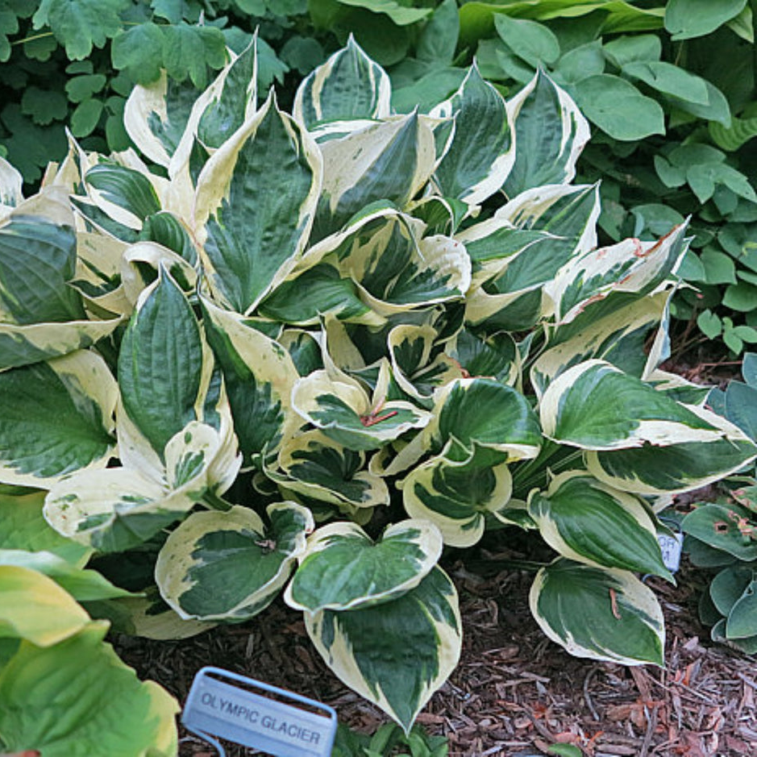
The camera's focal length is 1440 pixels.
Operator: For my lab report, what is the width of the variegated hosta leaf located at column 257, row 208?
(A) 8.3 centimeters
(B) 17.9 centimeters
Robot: A
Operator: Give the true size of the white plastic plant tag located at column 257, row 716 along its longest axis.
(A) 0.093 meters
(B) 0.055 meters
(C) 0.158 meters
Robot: A
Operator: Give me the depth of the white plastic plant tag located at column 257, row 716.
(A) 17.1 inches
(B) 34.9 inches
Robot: B
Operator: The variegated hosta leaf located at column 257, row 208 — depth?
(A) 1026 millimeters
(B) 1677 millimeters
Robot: A
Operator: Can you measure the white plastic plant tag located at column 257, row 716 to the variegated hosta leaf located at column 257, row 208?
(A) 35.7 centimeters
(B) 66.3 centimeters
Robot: A
